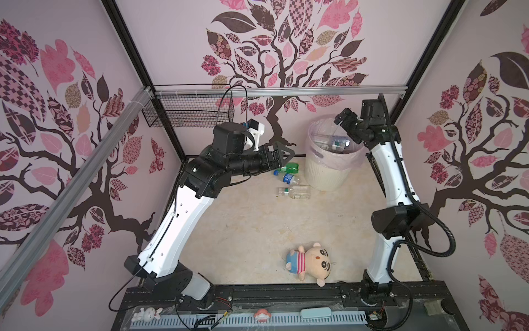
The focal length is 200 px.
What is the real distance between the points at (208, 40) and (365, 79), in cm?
71.0
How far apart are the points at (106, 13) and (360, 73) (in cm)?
100.7
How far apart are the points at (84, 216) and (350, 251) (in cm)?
97.1
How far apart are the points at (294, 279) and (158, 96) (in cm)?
100.4
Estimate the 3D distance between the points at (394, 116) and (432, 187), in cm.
41.7
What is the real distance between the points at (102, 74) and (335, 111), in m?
0.99
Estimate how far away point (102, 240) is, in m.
0.67
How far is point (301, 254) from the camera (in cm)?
79.7
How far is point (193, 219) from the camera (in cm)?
41.9
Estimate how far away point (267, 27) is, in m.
0.77
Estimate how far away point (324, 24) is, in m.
0.76
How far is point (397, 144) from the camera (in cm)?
55.3
